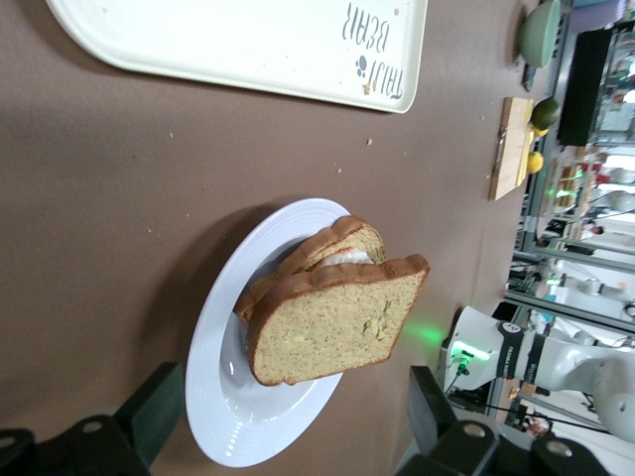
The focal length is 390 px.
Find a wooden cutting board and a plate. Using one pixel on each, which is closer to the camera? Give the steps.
Wooden cutting board: at (514, 136), depth ≈ 96.2 cm
Plate: at (243, 421), depth ≈ 29.5 cm
Depths: 29.5 < 96.2
Closer: plate
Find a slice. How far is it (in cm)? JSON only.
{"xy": [331, 319], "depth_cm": 28.9}
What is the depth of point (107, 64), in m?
0.19
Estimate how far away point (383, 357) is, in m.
0.36
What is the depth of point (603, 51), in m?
1.61
